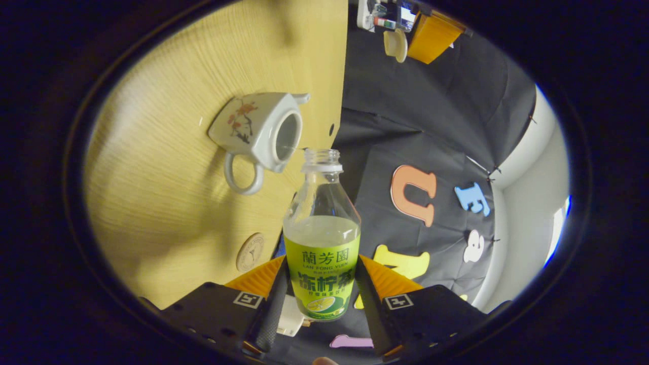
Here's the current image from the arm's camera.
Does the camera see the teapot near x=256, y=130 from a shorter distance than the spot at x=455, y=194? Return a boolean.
true
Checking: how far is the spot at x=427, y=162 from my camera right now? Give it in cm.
~81.6 centimeters
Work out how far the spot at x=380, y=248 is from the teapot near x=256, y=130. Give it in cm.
~64.9 centimeters
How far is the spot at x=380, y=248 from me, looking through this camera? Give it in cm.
~58.5 centimeters
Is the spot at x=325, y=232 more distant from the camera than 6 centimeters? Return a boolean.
true
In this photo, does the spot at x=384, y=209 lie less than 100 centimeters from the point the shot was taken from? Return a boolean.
true
